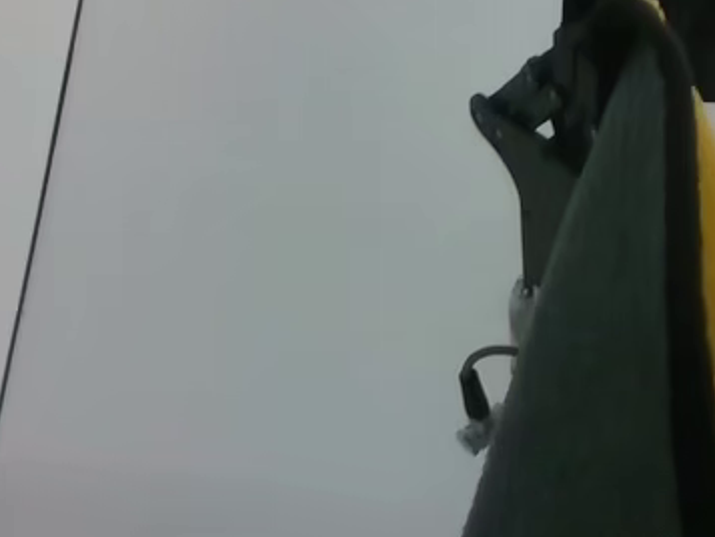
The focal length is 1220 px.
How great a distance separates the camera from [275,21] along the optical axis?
993 mm

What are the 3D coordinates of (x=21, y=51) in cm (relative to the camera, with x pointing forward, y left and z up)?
(90.0, 24.4, 15.8)

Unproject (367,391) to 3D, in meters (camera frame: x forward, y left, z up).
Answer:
(0.889, -0.007, -0.090)

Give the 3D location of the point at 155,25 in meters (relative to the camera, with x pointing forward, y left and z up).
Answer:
(0.991, 0.162, 0.196)

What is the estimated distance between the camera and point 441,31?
0.99 metres

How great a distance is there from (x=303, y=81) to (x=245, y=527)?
13.91 inches

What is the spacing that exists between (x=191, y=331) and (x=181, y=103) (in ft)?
0.62

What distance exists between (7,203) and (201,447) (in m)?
0.22

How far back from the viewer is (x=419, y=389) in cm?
88.9

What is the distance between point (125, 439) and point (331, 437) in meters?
0.15

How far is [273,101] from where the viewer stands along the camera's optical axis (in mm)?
968

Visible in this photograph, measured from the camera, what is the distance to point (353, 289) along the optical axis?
91.5cm

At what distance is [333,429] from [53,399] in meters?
0.20

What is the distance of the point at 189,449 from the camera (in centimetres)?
87.6

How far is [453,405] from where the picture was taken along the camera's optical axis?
885 mm

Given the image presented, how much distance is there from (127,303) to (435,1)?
34.9cm

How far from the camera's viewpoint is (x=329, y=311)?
909mm

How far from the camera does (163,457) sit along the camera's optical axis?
874mm
